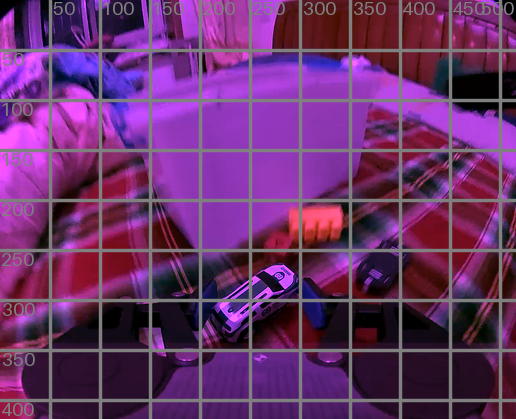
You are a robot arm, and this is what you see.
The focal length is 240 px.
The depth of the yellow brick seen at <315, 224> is 21.0 centimeters.
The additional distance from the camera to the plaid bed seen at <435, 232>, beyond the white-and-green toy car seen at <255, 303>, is 6.7 centimeters.
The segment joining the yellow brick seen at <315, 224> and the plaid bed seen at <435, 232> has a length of 14.4 centimeters.
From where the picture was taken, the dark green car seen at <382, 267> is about 17.3 centimeters away.
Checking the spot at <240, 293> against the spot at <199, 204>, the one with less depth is the spot at <240, 293>.
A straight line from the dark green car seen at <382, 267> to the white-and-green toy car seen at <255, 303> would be 10.7 centimeters long.
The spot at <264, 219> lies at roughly 23.3 centimeters from the camera.
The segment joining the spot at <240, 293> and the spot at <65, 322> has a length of 17.6 centimeters.
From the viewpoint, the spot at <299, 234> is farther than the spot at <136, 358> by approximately 16.0 centimeters.
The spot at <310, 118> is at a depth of 19.0 centimeters.
